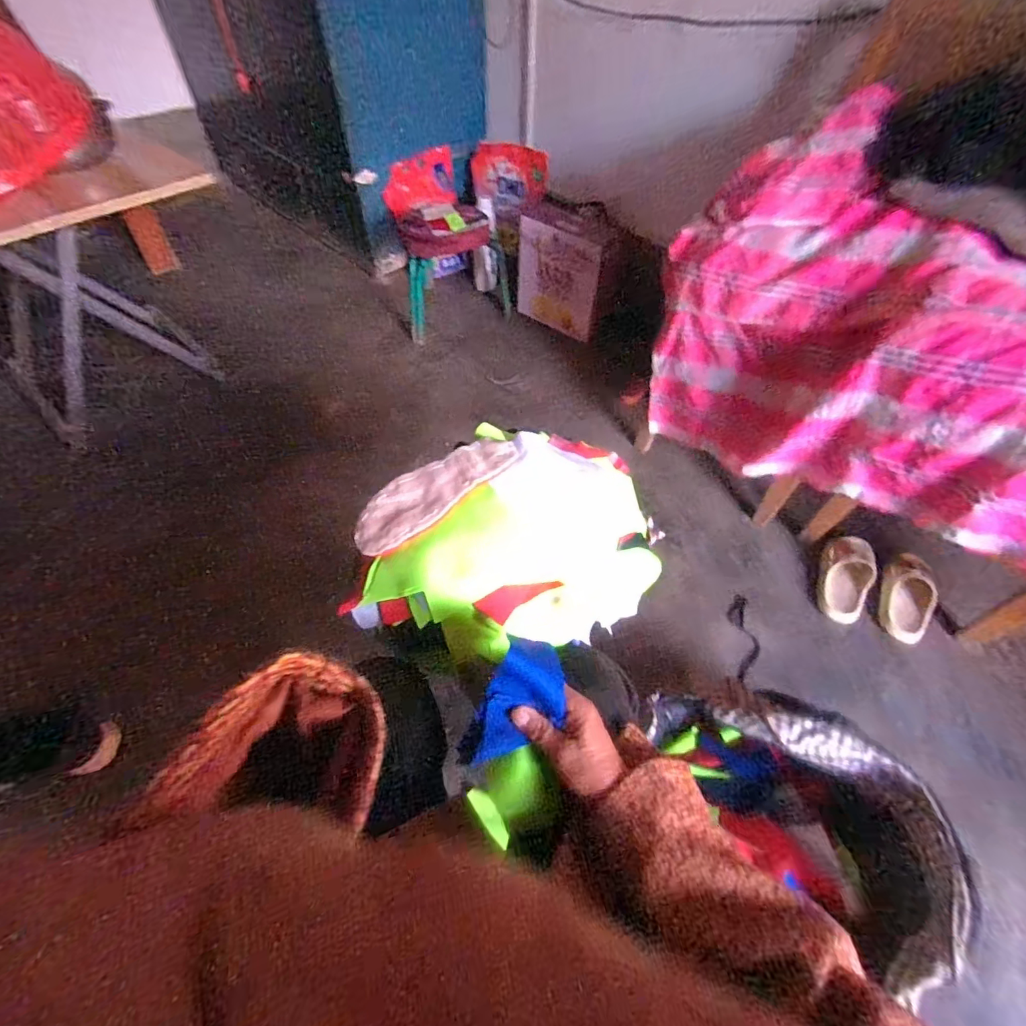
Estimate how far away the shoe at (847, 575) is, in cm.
109.2
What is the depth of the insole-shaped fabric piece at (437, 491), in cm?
56.5
